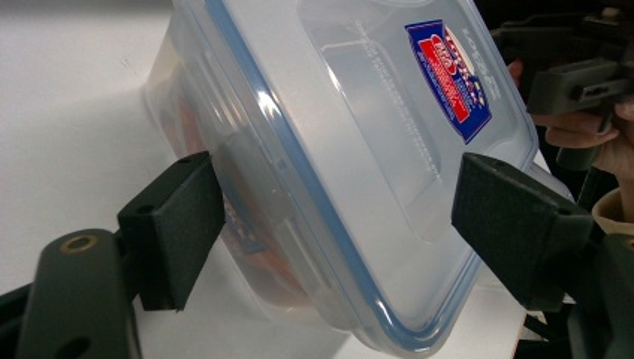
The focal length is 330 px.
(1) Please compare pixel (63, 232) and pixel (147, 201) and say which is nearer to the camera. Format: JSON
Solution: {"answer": "pixel (147, 201)"}
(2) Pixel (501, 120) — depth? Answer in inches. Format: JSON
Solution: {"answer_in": 6.3}
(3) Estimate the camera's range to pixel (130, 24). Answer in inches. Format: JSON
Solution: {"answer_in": 5.1}
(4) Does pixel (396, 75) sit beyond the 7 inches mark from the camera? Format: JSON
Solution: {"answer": false}
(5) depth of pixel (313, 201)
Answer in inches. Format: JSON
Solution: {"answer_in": 3.1}
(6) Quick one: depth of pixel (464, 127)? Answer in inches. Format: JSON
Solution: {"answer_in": 5.2}
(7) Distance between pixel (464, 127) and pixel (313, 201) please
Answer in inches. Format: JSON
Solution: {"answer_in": 3.4}
